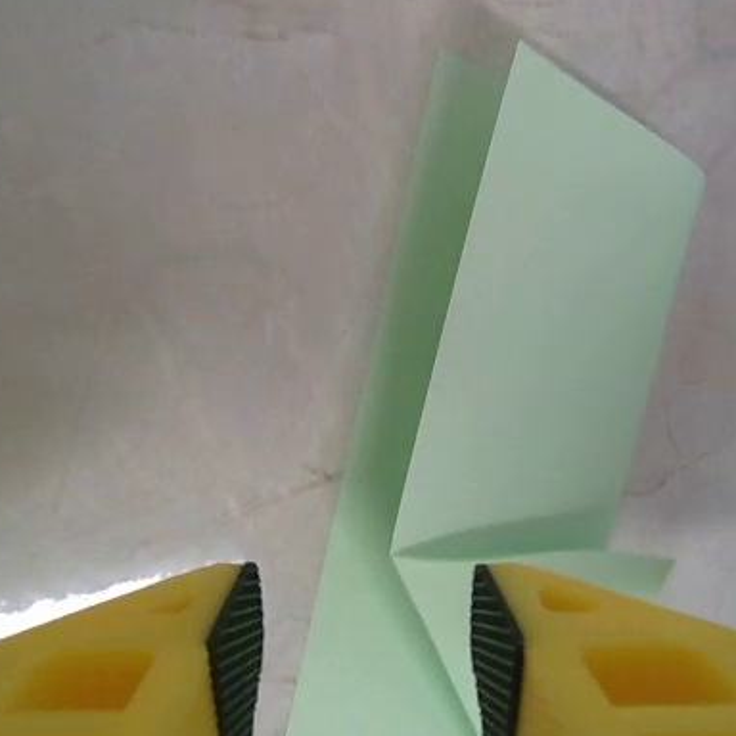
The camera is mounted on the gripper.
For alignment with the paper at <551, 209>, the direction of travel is right.
